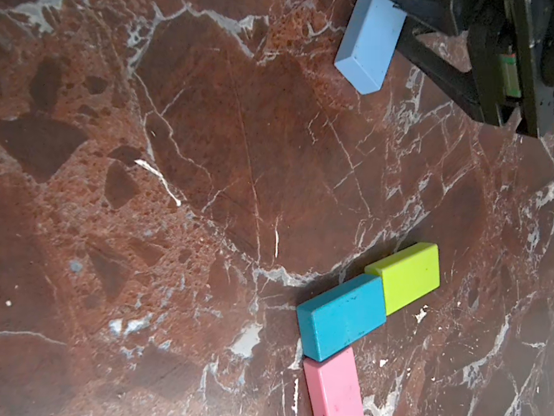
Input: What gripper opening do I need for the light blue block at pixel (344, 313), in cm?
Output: 3.4 centimeters
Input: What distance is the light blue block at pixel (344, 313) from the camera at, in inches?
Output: 9.7 inches
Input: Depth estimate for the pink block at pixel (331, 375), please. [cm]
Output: 24.5 centimeters
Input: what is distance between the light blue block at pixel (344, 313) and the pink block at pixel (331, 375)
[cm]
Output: 3.5 centimeters
